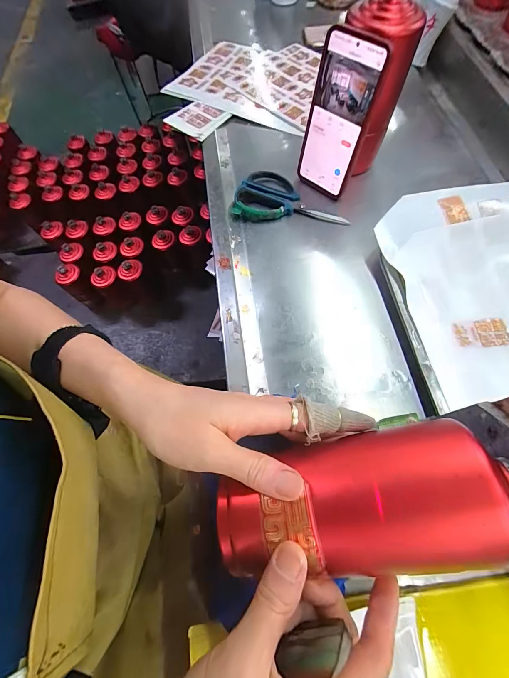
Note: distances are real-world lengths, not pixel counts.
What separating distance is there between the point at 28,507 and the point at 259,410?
0.150 m

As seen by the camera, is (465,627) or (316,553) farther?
(465,627)

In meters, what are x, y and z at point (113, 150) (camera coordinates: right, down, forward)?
(-0.558, -0.745, 1.206)

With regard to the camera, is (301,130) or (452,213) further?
(301,130)

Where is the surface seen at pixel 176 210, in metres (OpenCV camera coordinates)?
(-0.265, -0.441, 1.042)

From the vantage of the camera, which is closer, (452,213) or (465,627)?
(465,627)

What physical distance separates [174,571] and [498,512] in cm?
31.0

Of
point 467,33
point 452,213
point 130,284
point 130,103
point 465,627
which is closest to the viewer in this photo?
point 465,627

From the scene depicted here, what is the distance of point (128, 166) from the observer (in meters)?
1.154

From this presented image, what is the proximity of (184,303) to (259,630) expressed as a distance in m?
1.028

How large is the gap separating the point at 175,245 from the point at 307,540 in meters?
1.008

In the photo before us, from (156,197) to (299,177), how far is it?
828mm

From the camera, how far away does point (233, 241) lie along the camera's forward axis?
0.419 meters

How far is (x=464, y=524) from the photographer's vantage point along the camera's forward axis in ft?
0.572

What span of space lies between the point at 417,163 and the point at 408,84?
0.286 metres

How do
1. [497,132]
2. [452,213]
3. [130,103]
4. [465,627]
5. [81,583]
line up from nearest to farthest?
[81,583]
[465,627]
[452,213]
[497,132]
[130,103]

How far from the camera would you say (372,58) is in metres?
0.327

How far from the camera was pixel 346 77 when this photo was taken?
35.2 cm

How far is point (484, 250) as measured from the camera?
37.5 centimetres

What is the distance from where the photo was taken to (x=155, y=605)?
319 millimetres

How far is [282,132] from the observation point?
0.521 metres

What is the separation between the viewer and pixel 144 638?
0.309m

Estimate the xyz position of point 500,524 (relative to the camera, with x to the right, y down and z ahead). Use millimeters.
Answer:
(137, 103, 170)
